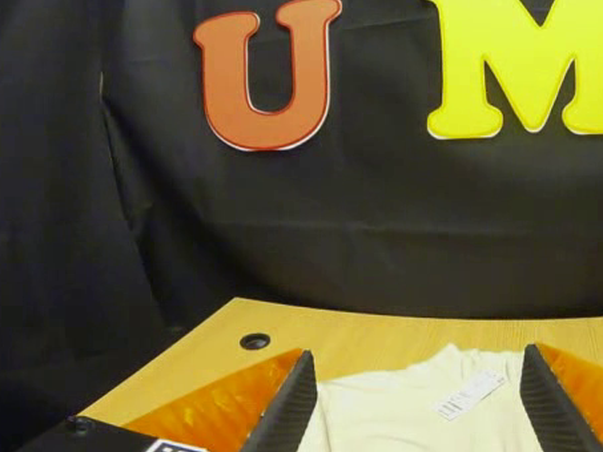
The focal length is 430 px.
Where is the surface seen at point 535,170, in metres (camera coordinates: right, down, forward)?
(0.325, -0.085, 0.525)

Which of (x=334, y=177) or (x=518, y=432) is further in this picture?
(x=334, y=177)

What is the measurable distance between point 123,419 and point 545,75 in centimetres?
82.1

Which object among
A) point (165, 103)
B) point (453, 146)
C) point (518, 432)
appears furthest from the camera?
point (165, 103)

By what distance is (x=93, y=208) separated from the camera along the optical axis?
889 mm

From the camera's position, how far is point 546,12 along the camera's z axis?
0.44m

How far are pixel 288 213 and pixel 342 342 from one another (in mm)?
267

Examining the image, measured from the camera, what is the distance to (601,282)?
1.747ft

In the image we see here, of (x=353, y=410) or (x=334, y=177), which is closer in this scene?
(x=353, y=410)

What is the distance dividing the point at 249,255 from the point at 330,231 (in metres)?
0.20

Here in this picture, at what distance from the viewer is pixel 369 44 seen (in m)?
0.61

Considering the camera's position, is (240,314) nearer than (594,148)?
No

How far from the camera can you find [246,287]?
890 mm

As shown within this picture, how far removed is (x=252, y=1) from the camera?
2.288 ft

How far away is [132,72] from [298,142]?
43.9 cm

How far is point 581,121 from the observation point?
47.0 cm

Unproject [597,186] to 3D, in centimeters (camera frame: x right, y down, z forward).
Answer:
(40.8, -5.5, 48.8)

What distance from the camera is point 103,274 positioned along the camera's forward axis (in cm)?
91.6

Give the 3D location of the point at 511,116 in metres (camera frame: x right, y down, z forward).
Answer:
(0.288, -0.173, 0.520)

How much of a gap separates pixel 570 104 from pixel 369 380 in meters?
0.52

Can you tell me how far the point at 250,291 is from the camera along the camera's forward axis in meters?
0.89

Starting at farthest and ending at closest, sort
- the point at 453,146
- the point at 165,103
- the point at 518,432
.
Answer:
the point at 165,103, the point at 453,146, the point at 518,432

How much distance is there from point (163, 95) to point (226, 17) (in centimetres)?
21.7
